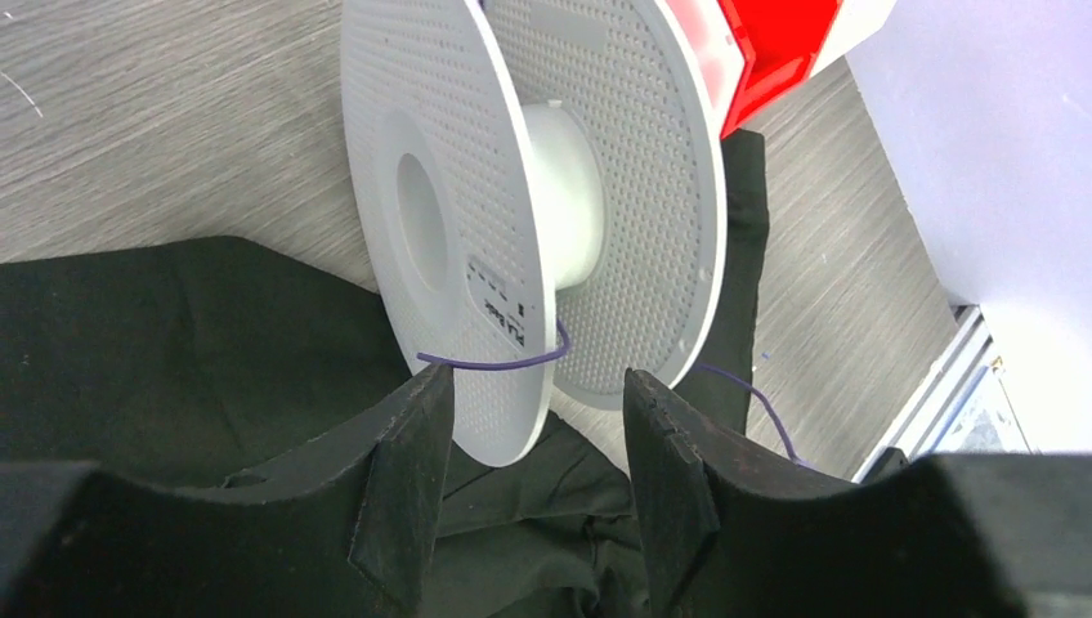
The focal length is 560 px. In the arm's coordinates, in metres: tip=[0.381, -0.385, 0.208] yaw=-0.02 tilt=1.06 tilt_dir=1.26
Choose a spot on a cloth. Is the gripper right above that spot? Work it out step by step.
Cloth: at (195, 350)
Where the gripper would land: (521, 378)
Gap right in the image ≈ -0.093 m
Gap up in the image ≈ 0.013 m
Image right, in the arm's axes = (cos(yaw), sin(yaw)) = (cos(-0.02), sin(-0.02)) = (1.000, -0.020)
Image up, in the arm's axes = (-sin(yaw), cos(yaw)) = (0.020, 1.000)
Move = gap right × image right + gap up × image up = -0.093 × (1.000, -0.020) + 0.013 × (0.020, 1.000) = (-0.093, 0.015) m
New position = tip + move = (0.381, -0.385) + (-0.093, 0.015) = (0.288, -0.370) m
Distance to move = √((-0.093)² + 0.015²) = 0.094 m
Lined up (within 0.02 m)? 0.094 ≥ 0.02, so no
